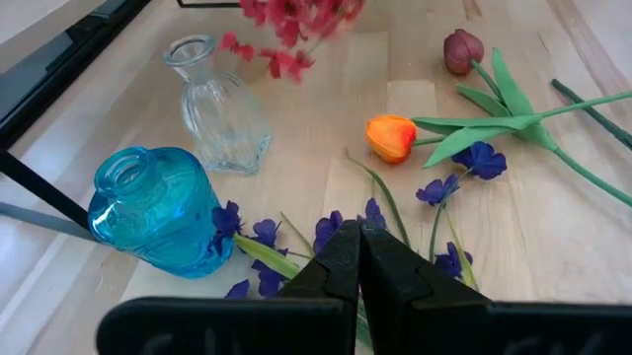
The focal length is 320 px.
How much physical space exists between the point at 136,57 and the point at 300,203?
37.6 cm

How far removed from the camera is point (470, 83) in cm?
31.7

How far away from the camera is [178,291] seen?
0.23m

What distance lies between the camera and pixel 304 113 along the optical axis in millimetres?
329

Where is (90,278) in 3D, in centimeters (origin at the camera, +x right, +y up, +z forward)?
(-18.0, -7.7, 24.9)

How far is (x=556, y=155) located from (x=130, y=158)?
0.30 metres

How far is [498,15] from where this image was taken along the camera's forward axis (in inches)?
15.16

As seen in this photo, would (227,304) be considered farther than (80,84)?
No

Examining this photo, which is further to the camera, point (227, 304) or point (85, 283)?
point (85, 283)

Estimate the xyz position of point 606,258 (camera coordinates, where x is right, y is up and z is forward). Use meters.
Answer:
(0.183, -0.049, 0.201)

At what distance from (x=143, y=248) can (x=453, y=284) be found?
0.558ft

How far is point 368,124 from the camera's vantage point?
264 mm

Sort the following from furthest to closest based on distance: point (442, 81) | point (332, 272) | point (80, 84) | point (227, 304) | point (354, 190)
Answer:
1. point (80, 84)
2. point (442, 81)
3. point (354, 190)
4. point (332, 272)
5. point (227, 304)

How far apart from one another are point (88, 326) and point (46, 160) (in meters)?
0.22

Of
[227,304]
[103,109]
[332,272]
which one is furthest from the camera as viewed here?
[103,109]

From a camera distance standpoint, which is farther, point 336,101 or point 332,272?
point 336,101

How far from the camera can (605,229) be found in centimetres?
21.2

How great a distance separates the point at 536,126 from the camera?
0.25 m

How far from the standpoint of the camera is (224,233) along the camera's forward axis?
208mm

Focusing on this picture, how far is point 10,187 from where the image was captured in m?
0.33

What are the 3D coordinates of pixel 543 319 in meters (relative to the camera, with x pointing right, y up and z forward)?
(0.024, -0.015, 0.034)

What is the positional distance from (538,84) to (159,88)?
42.4 centimetres

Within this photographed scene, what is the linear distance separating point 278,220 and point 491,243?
0.509 feet
